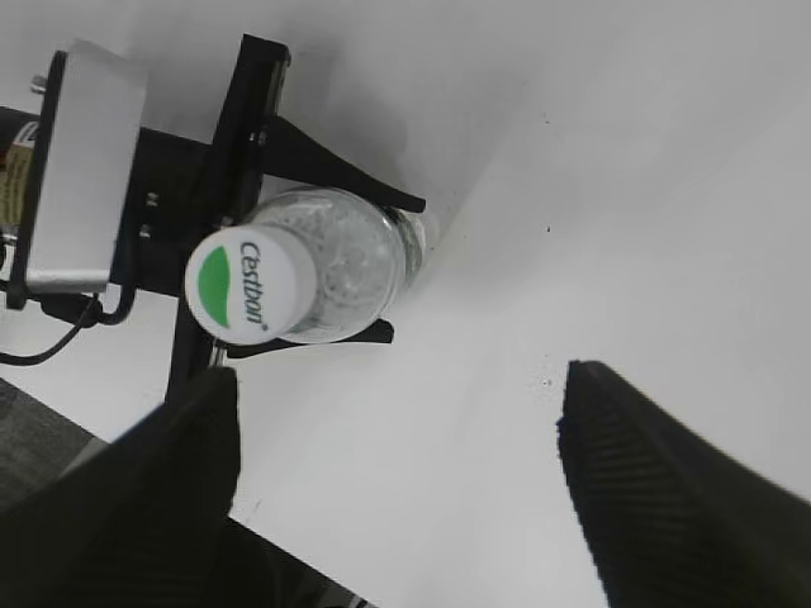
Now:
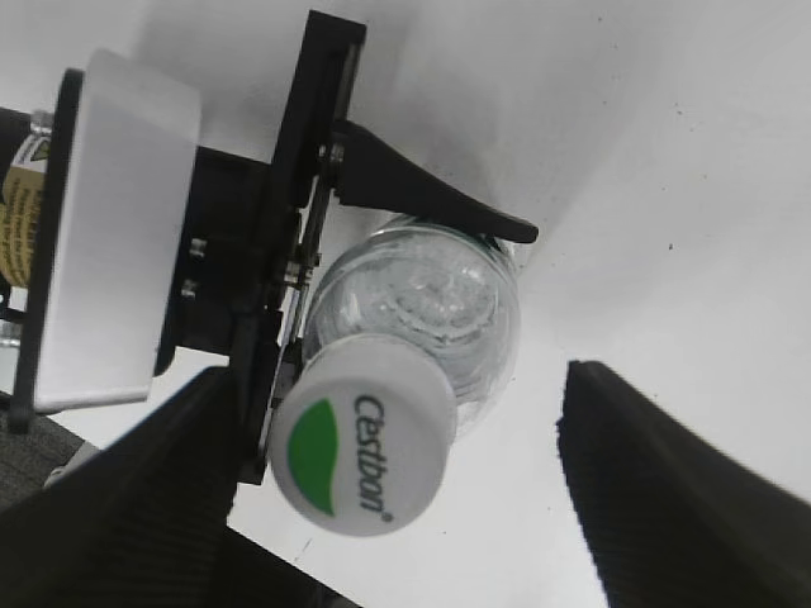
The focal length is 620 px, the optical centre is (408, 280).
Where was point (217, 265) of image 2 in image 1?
[167, 212]
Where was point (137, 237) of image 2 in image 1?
[103, 162]
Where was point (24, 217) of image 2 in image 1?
[21, 181]
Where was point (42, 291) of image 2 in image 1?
[34, 200]
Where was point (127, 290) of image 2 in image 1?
[94, 199]
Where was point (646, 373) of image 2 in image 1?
[535, 335]
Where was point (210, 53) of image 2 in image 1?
[176, 79]
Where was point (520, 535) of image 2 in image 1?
[438, 486]
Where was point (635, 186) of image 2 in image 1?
[516, 180]
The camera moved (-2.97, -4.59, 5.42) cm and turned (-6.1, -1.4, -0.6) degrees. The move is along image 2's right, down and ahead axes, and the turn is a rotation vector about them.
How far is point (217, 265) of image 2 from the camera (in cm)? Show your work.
Same point in image 1: (167, 212)
Lens distortion: small
Corrected for the turn = (167, 212) rotated by (6.1, 1.4, 0.6) degrees = (181, 143)
Parallax in y = 143 - 265 = -122 px
Pixels from centre = 143 - 280 = -137 px
Depth = (focal length * move down - pixels from centre * move ahead) / parallax = (620 * (-4.59) - (-137) * 5.42) / (-122) = (-2845.8 - (-742.54)) / (-122) = -2103.26 / (-122) = 17.2 cm
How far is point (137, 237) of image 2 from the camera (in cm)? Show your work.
Same point in image 1: (103, 162)
Lens distortion: small
Corrected for the turn = (103, 162) rotated by (6.1, 1.4, 0.6) degrees = (115, 91)
Parallax in y = 91 - 237 = -146 px
Pixels from centre = 91 - 280 = -189 px
Depth = (focal length * move down - pixels from centre * move ahead) / parallax = (620 * (-4.59) - (-189) * 5.42) / (-146) = (-2845.8 - (-1024.38)) / (-146) = -1821.42 / (-146) = 12.5 cm
